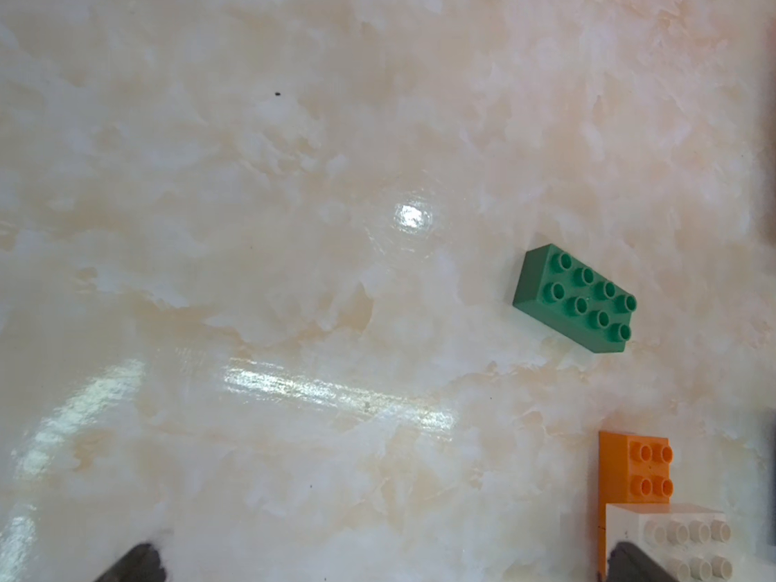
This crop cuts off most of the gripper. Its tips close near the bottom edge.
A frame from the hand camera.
Which way is the white lego brick at 680,533 from the fingertips, left or right, and how far, in metres?
Answer: 0.139 m to the right.
How far does the green brick at 569,296 sit from the gripper fingertips, in metres?
Answer: 0.183 m.
How far away along the pointing direction is the white lego brick at 680,533 from the gripper fingertips, in metres?
Answer: 0.088 m.
